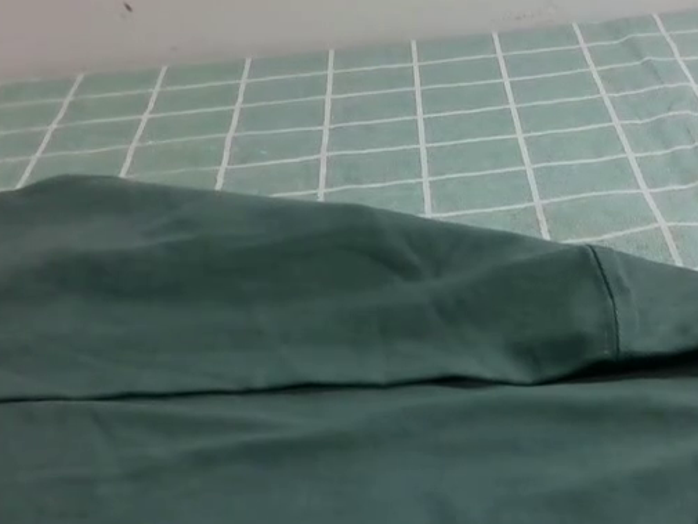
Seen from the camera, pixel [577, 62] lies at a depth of 0.704 m.
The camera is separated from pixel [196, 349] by 0.474 m.
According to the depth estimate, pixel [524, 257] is 0.457 m from the camera.
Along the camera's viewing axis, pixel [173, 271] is 0.507 m out.
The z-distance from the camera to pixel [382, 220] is 0.490 m.
